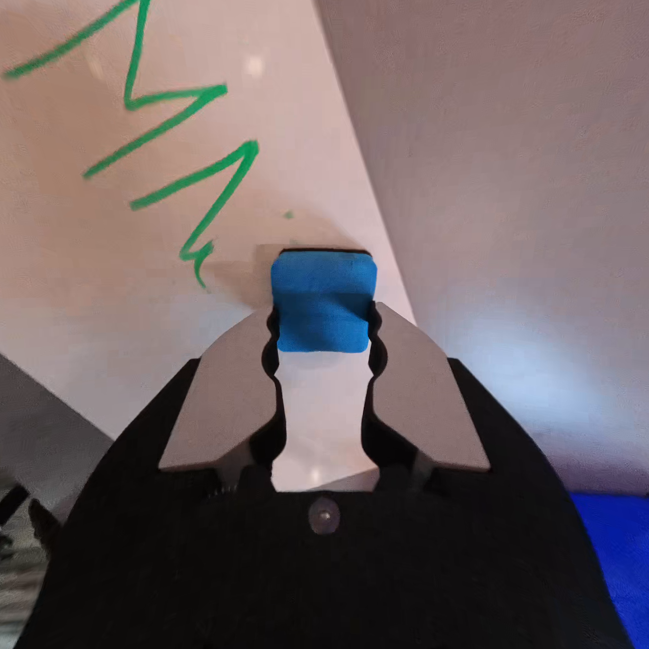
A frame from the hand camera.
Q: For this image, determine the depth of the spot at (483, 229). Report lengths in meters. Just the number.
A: 0.140
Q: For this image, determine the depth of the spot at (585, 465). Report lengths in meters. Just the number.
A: 0.244
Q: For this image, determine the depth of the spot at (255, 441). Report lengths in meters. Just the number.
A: 0.067
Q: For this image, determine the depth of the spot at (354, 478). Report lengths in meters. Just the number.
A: 0.238
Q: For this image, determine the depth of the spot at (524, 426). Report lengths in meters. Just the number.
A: 0.216
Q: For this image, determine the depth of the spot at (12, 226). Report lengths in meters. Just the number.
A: 0.130
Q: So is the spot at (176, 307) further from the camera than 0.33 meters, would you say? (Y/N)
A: N
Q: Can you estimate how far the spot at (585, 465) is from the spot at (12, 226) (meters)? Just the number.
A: 0.437
